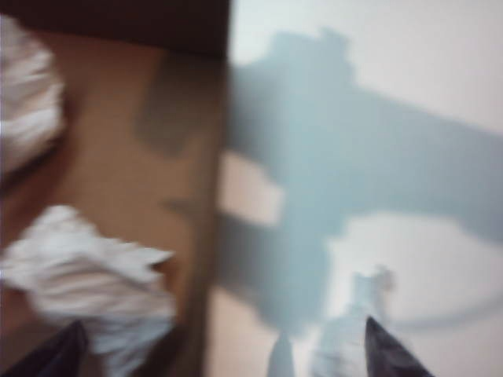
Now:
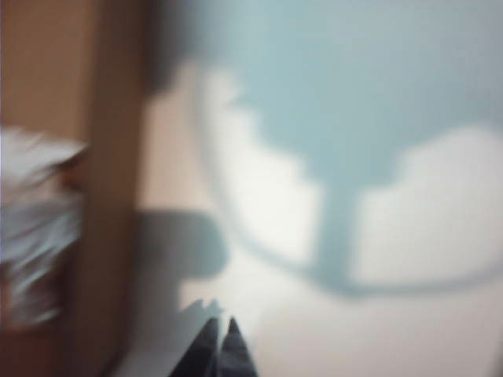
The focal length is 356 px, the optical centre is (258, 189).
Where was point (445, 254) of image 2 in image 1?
[471, 348]
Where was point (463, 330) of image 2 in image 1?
out of view
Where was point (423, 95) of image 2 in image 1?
[432, 208]
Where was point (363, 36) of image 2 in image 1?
[379, 163]
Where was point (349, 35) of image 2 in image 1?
[368, 162]
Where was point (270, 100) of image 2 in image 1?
[311, 212]
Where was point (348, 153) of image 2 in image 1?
[378, 256]
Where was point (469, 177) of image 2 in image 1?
[481, 277]
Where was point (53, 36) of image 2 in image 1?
[143, 164]
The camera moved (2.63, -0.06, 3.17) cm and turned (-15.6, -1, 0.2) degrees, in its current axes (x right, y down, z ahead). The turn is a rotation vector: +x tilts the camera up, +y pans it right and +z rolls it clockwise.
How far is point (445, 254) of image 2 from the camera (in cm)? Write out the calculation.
In image 1: (471, 348)
Lens distortion: small
Corrected for the turn = (471, 348) rotated by (15.6, 1, -0.2) degrees = (463, 242)
Shift in x = 463 − 445 = 18 px
Pixels from centre = 463 − 258 = 205 px
Depth = (focal length × move right − pixels from centre × move ahead) / shift = (356 × 2.63 − 205 × 3.17) / 18 = (936.28 − 649.85) / 18 = 286.43 / 18 = 15.9 cm
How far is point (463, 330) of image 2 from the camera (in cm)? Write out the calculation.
In image 1: out of view, so can't triangulate
Depth ≈ 15.0 cm
